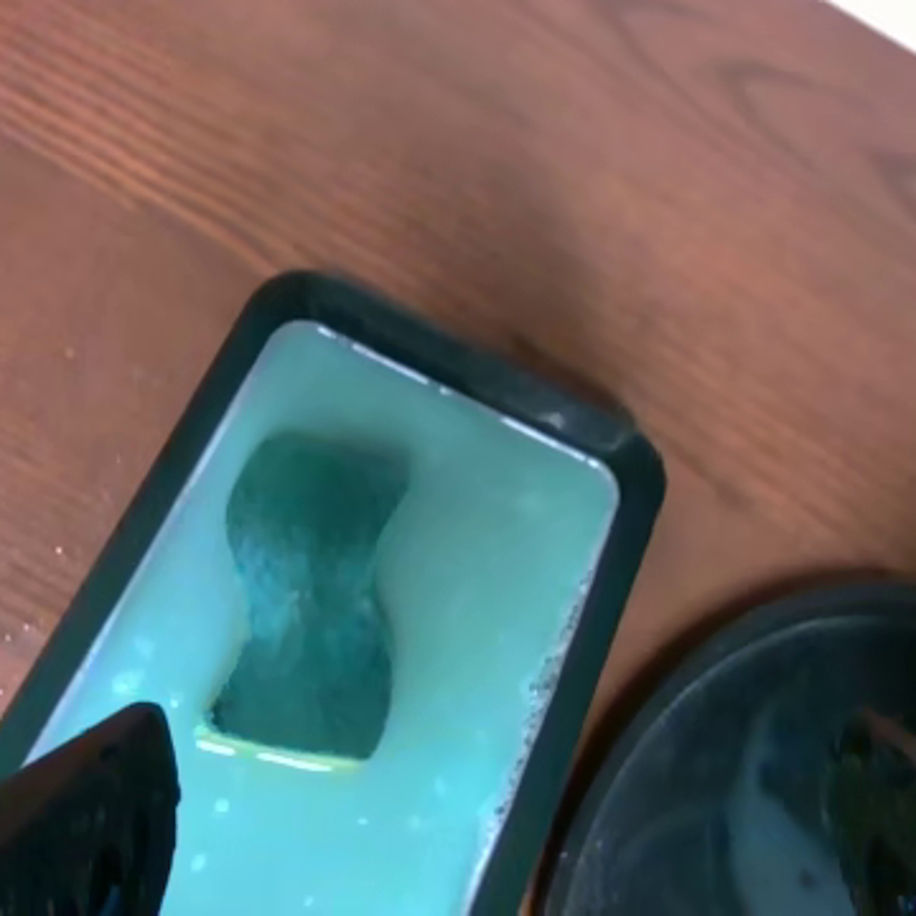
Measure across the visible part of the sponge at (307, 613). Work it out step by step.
Actual span: about 12.5 cm
Endpoints: (296, 752), (322, 438)
Span in the image = sqrt((322 - 296)^2 + (752 - 438)^2) = 315 px
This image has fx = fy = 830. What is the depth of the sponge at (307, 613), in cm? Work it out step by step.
Depth = focal length * actual span / span in the image = 830 * 12.5 / 315 = 32.9 cm
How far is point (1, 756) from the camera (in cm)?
28.8
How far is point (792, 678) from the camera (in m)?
0.38
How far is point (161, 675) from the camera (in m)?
0.31
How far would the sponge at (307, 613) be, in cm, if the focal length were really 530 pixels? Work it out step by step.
Depth = focal length * actual span / span in the image = 530 * 12.5 / 315 = 21.0 cm
